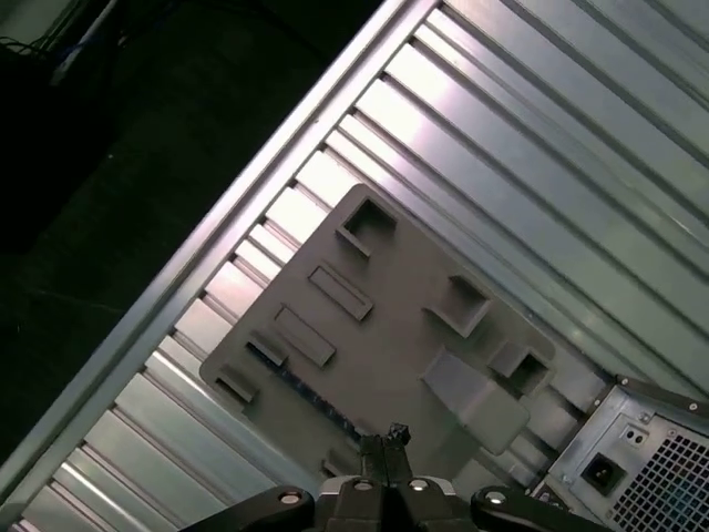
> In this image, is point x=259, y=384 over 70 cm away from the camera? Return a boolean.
false
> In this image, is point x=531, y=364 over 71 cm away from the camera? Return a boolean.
false
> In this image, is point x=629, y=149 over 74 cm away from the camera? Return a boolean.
false
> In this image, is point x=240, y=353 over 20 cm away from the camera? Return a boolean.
true
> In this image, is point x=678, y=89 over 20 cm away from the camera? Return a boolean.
true
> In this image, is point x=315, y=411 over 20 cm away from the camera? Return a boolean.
true
